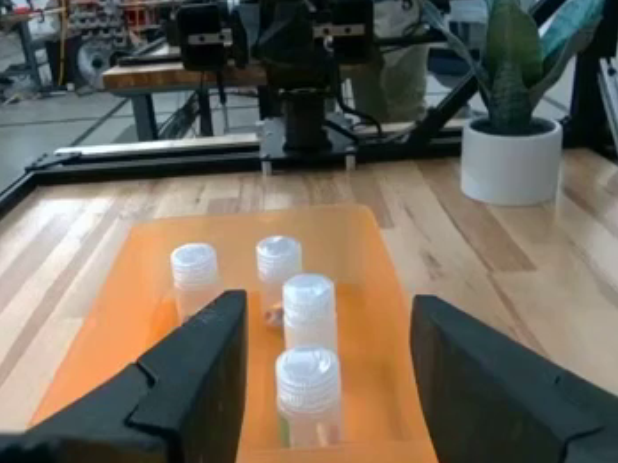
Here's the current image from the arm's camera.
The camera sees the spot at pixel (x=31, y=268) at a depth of 53.6 centimeters.
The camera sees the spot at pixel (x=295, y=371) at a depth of 28.3 centimeters.
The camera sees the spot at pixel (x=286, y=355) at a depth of 29.6 centimeters.
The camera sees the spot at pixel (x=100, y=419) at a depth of 6.2 centimeters.
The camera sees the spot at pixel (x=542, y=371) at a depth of 7.5 centimeters.
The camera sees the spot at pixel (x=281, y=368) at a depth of 28.7 centimeters.
